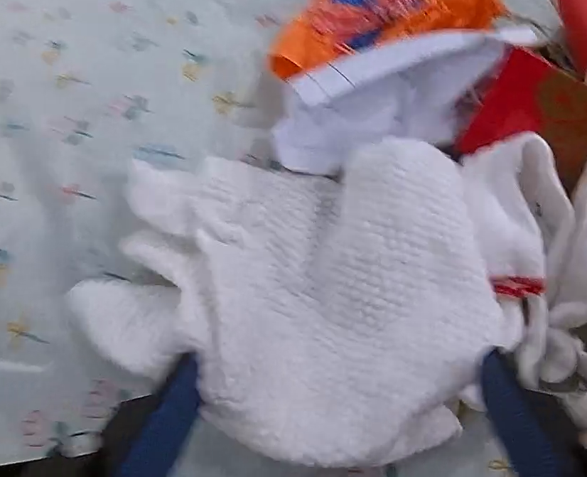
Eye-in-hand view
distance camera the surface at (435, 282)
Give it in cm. Around 13.1 cm.
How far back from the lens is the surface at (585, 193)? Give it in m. Around 0.134 m.
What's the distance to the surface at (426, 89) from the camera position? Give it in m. Around 0.159 m.
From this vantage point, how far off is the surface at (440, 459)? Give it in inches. Around 5.2 in.
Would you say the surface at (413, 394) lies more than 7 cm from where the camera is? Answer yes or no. Yes.
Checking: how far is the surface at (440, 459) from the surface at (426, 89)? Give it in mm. Around 139 mm.
